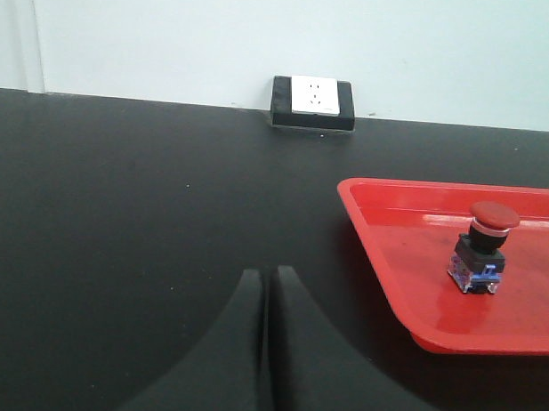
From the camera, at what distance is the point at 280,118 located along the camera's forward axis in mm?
769

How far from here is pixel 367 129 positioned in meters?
0.805

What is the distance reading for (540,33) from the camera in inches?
32.01

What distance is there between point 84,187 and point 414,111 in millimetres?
642

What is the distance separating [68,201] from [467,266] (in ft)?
1.314

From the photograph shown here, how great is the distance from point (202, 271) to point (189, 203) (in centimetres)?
12.6

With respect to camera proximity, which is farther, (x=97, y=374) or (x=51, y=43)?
(x=51, y=43)

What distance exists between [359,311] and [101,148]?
1.402ft

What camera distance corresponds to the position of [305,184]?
570 mm

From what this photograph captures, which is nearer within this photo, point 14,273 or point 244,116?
point 14,273

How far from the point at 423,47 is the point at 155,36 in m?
0.492

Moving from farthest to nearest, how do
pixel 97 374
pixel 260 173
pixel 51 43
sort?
pixel 51 43 → pixel 260 173 → pixel 97 374

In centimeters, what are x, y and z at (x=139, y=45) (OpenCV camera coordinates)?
(-24.3, -28.8, 78.2)

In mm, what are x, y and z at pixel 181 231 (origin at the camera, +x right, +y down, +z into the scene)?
(-93, 26, 442)

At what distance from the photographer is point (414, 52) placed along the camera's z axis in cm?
81.7

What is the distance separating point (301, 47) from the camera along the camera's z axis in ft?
2.629

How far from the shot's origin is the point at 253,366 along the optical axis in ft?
0.238

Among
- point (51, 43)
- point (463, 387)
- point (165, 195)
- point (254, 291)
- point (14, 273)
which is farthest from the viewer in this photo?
point (51, 43)

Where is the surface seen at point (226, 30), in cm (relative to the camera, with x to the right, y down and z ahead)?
(-8.6, -31.4, 77.9)

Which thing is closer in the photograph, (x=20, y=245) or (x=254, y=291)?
(x=254, y=291)

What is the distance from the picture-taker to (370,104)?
0.863 meters

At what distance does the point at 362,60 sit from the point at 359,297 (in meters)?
0.571

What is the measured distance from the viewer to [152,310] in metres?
0.342
